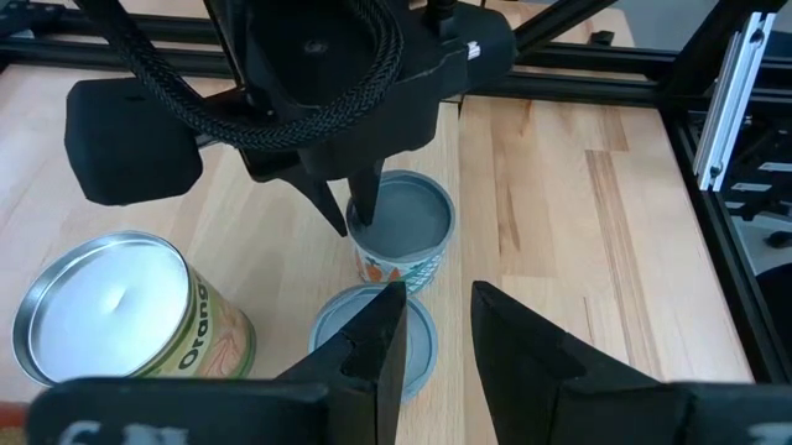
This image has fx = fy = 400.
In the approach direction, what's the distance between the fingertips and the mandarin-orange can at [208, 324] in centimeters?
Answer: Around 6.6 centimetres
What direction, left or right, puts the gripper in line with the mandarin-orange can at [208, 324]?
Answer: Left
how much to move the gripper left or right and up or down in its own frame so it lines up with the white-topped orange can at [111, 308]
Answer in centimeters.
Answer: Left: 13.5 centimetres, then down: 3.6 centimetres
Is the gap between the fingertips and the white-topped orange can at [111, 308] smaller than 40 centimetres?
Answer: Yep
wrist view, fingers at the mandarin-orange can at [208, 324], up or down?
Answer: Down
